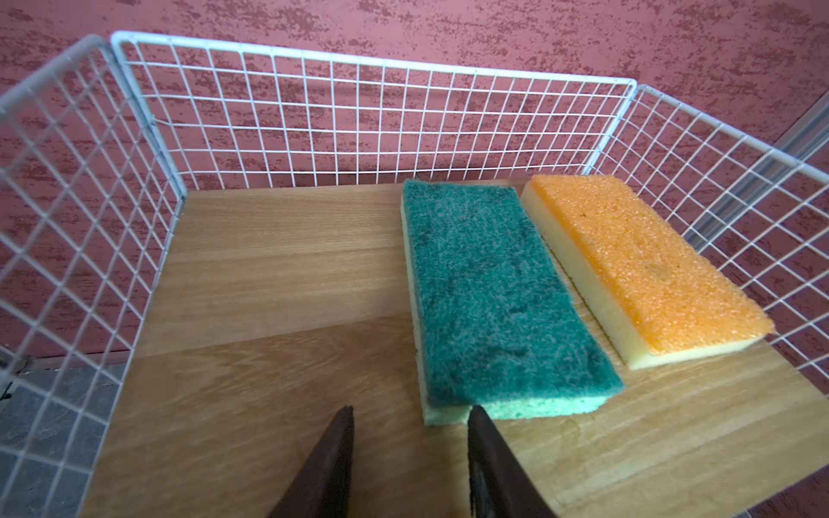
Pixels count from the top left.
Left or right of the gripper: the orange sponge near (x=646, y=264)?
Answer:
right
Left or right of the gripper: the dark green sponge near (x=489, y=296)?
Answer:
right
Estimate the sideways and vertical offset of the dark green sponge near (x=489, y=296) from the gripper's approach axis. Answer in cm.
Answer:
right 3.4; up 2.0
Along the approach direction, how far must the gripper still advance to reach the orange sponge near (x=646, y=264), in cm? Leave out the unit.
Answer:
6.9
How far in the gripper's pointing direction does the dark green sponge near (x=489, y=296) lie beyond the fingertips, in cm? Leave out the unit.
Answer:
3.9
